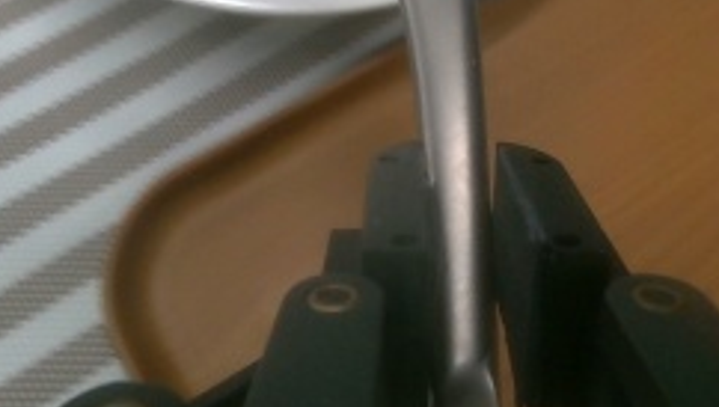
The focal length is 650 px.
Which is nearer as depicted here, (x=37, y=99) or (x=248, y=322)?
(x=248, y=322)

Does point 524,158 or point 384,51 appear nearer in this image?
point 524,158

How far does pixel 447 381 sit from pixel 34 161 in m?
0.154

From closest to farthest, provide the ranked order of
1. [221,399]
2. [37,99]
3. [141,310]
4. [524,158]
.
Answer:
[221,399]
[524,158]
[141,310]
[37,99]

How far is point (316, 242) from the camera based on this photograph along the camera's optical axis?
0.600 ft

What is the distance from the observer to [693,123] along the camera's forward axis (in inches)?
7.62

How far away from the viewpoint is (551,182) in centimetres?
8.9

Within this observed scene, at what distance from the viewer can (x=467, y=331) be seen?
9.1 centimetres

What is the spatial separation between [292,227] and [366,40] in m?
0.067

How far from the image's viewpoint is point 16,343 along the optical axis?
17.8 cm

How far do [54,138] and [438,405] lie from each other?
0.508 ft

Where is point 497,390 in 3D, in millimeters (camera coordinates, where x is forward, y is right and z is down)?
(91, 19, 26)

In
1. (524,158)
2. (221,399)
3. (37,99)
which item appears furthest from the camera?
(37,99)

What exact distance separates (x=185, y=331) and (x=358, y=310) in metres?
0.117

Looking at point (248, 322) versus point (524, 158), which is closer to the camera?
point (524, 158)

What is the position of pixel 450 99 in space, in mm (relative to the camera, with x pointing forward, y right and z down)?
(97, 14, -16)

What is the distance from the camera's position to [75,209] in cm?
19.0

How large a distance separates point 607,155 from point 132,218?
13.7cm

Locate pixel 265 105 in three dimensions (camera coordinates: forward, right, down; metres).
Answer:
(0.201, -0.029, -0.031)

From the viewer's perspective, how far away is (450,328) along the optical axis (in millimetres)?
91

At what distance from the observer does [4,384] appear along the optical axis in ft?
0.571

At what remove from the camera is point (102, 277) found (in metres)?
0.170

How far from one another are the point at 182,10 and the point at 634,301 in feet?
0.598
